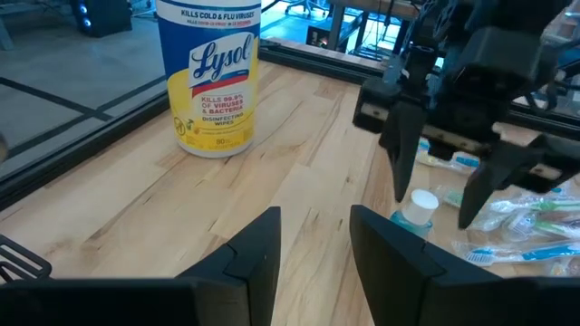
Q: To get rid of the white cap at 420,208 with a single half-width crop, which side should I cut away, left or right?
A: right
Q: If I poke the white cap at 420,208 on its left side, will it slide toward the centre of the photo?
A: no
